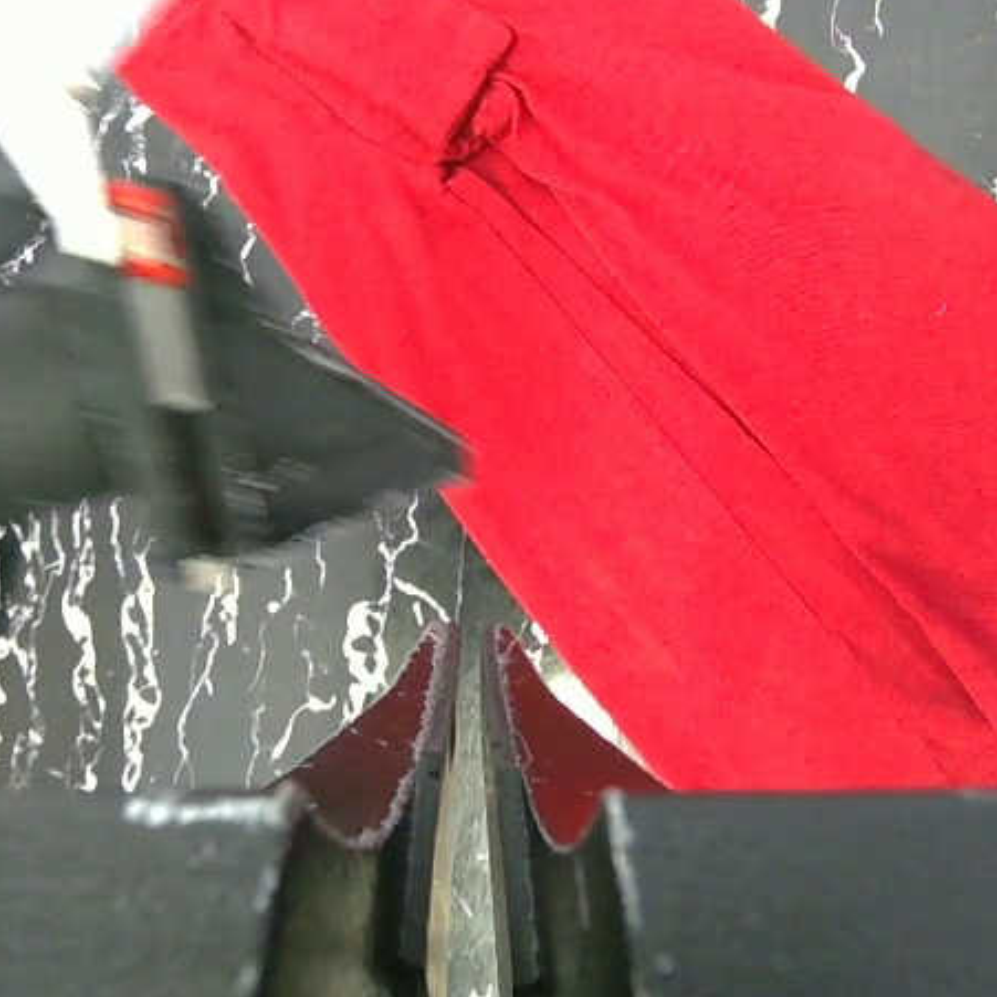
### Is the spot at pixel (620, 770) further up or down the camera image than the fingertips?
In the camera image, the spot at pixel (620, 770) appears further down.

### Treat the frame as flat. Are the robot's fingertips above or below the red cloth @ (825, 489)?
The robot's fingertips appear below the red cloth @ (825, 489) in the frame.

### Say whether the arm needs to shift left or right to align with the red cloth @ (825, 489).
Right for the red cloth @ (825, 489).

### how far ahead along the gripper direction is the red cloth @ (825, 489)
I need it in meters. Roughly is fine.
About 0.15 meters.

